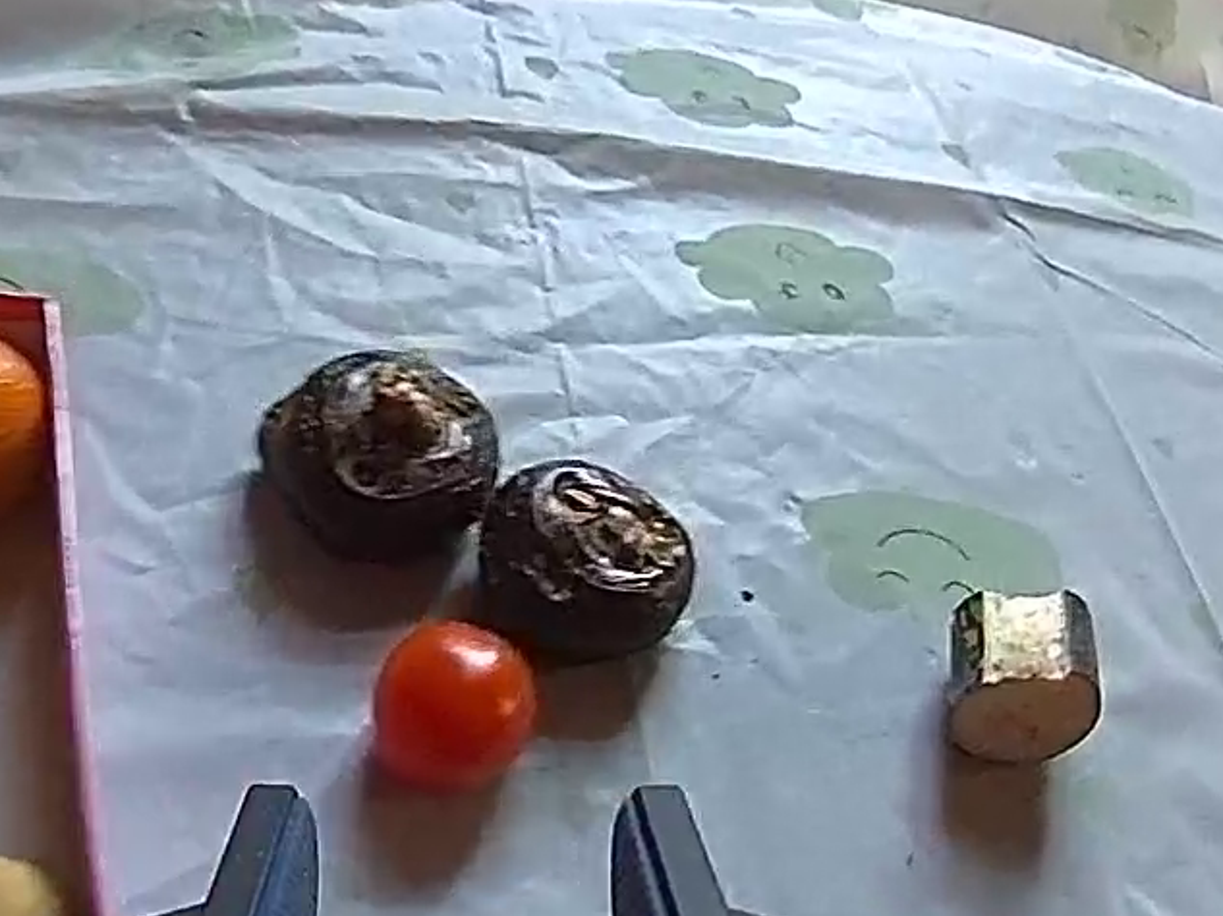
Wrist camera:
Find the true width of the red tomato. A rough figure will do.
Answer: Probably around 3 centimeters.
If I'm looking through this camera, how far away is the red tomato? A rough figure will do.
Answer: The red tomato sits about 20 centimeters away.
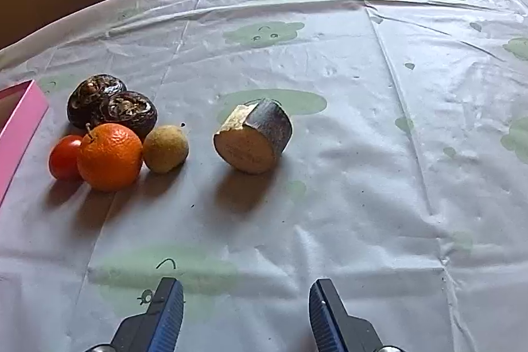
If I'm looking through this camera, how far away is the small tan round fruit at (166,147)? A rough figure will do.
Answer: The small tan round fruit at (166,147) sits about 18 centimeters away.
